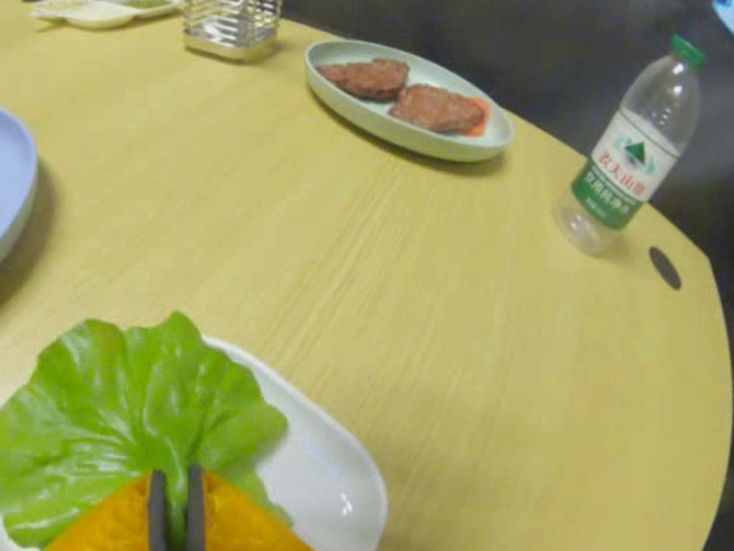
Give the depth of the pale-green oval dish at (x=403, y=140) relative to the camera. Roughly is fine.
368 mm or so.

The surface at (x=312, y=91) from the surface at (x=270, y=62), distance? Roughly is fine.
My estimate is 75 mm.

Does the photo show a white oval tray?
Yes.

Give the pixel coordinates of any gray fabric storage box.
I don't see any gray fabric storage box in this image.

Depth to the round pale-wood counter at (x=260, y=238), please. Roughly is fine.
The depth is 272 mm.

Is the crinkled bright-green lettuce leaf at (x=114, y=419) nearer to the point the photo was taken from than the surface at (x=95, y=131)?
Yes.

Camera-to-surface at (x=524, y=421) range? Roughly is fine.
253 mm, roughly.

